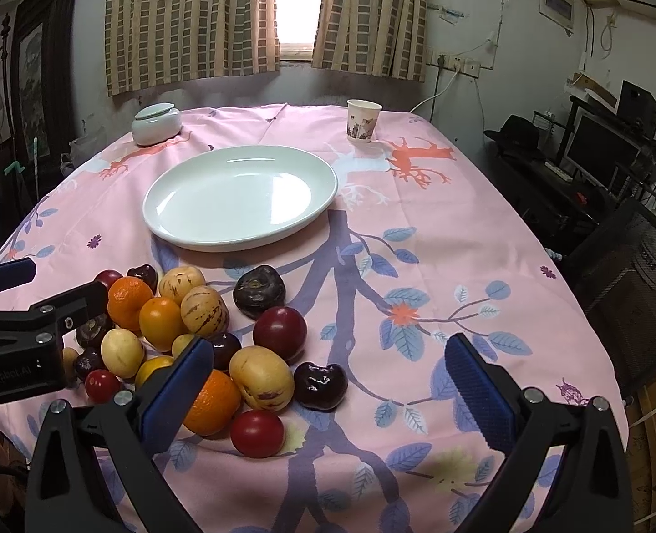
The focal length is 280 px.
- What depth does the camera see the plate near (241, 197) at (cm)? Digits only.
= 35.6
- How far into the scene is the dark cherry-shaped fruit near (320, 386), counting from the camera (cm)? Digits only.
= 16.6
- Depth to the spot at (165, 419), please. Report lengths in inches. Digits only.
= 2.6
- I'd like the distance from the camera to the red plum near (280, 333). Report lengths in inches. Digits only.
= 7.3
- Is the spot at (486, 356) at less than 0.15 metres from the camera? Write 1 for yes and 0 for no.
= 0
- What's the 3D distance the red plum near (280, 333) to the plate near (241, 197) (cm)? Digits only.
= 23.5
